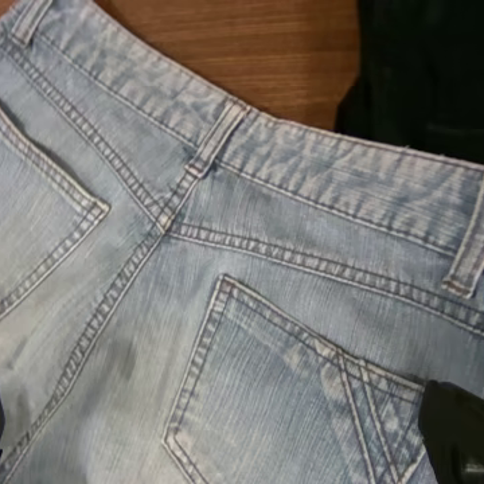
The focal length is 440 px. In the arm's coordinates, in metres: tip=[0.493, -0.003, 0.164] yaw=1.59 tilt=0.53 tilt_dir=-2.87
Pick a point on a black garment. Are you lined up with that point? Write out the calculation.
Black garment: at (467, 81)
Going straight down, the gripper lands at: (260, 324)
Error right in the image ≈ 0.105 m
Error up in the image ≈ 0.125 m
Image right, in the arm's axes = (cos(yaw), sin(yaw)) = (cos(1.59), sin(1.59)) = (-0.019, 1.000)
Image up, in the arm's axes = (-sin(yaw), cos(yaw)) = (-1.000, -0.019)
Move = error right × image right + error up × image up = 0.105 × (-0.019, 1.000) + 0.125 × (-1.000, -0.019) = (-0.127, 0.103) m
New position = tip + move = (0.493, -0.003) + (-0.127, 0.103) = (0.366, 0.100) m
Distance to move = √((-0.127)² + 0.103²) = 0.164 m
Lined up (within 0.02 m)? 0.164 ≥ 0.02, so no
